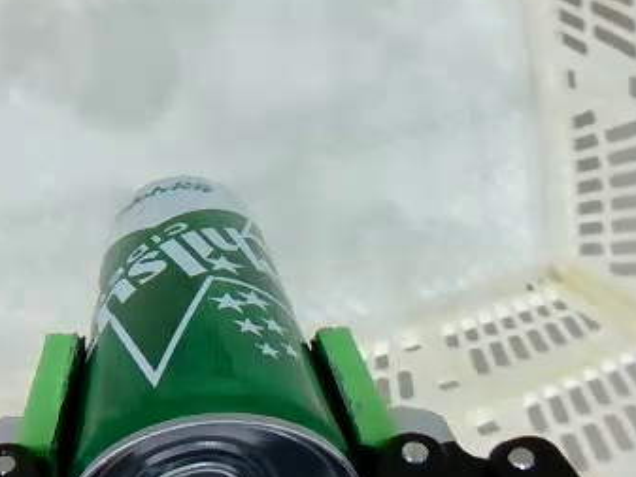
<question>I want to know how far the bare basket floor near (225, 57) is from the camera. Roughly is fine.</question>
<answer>31 cm.</answer>
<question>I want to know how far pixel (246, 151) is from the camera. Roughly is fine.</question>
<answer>32 cm.</answer>
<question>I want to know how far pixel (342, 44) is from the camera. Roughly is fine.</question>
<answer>32 cm.</answer>
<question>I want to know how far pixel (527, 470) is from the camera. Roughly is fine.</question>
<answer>10 cm.</answer>
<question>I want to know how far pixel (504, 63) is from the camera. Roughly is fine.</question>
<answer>35 cm.</answer>
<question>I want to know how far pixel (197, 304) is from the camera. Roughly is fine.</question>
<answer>13 cm.</answer>
